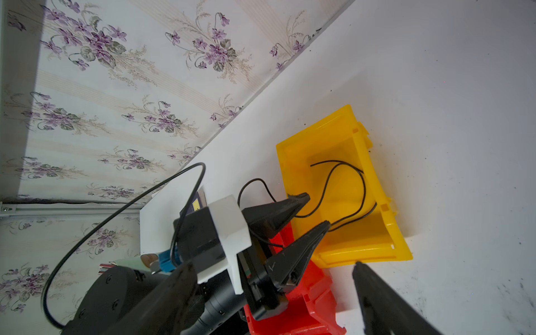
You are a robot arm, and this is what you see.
**What's the sideways correction so the jaws line up with the yellow plastic bin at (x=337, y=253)? No need to be exact. Don't use digits.**
right by nine centimetres

**Please estimate how far the yellow plastic bin lies ahead of the gripper tips along its pointing axis. No need to be exact. Don't use digits.**
eleven centimetres

